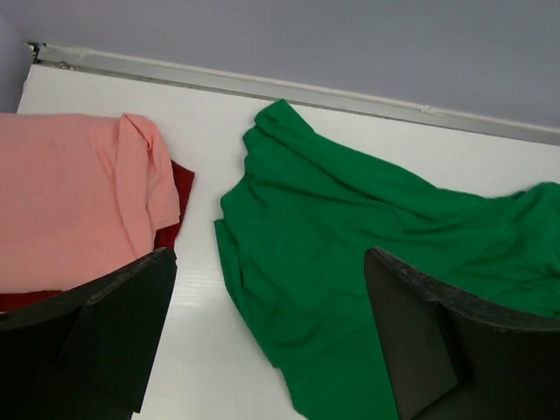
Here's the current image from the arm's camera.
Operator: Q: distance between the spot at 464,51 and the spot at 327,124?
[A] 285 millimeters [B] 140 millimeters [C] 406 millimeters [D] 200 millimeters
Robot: [D] 200 millimeters
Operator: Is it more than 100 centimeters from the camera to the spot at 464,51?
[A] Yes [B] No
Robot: [B] No
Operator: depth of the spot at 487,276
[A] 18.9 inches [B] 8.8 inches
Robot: [A] 18.9 inches
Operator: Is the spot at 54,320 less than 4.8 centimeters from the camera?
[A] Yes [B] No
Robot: [B] No
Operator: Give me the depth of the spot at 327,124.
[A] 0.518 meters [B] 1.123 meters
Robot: [A] 0.518 meters
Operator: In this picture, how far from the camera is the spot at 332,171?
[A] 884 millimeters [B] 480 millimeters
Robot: [B] 480 millimeters
